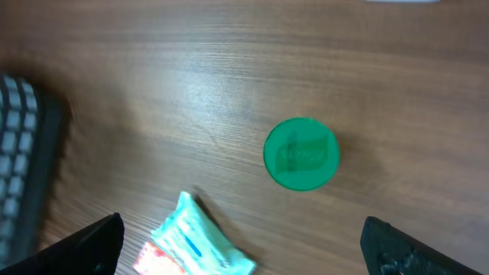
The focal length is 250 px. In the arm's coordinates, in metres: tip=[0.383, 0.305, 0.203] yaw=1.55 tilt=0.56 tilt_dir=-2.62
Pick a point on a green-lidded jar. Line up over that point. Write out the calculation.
Green-lidded jar: at (301, 149)
Where the gripper would land: (287, 183)
Gap right in the picture ≈ 0.012 m
Gap up in the picture ≈ 0.029 m
Picture right, in the arm's axes = (cos(yaw), sin(yaw)) = (cos(1.55), sin(1.55)) = (0.021, 1.000)
Picture up, in the arm's axes = (-sin(yaw), cos(yaw)) = (-1.000, 0.021)
Move = gap right · picture right + gap up · picture up = 0.012 · (0.021, 1.000) + 0.029 · (-1.000, 0.021) = (-0.029, 0.013) m
New position = tip + move = (0.383, 0.305) + (-0.029, 0.013) = (0.354, 0.318) m
Length of the move = √((-0.029)² + 0.013²) = 0.032 m
Lined up to begin with (within 0.02 m)? 0.032 ≥ 0.02, so no
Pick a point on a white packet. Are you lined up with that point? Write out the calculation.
White packet: at (189, 237)
Where the gripper would land: (287, 183)
Gap right in the picture ≈ -0.125 m
Gap up in the picture ≈ -0.079 m
Picture right, in the arm's axes = (cos(yaw), sin(yaw)) = (cos(1.55), sin(1.55)) = (0.021, 1.000)
Picture up, in the arm's axes = (-sin(yaw), cos(yaw)) = (-1.000, 0.021)
Move = gap right · picture right + gap up · picture up = -0.125 · (0.021, 1.000) + (-0.079) · (-1.000, 0.021) = (0.076, -0.127) m
New position = tip + move = (0.383, 0.305) + (0.076, -0.127) = (0.459, 0.178) m
Length of the move = √(0.076² + (-0.127)²) = 0.148 m
Lined up (within 0.02 m)? 0.148 ≥ 0.02, so no
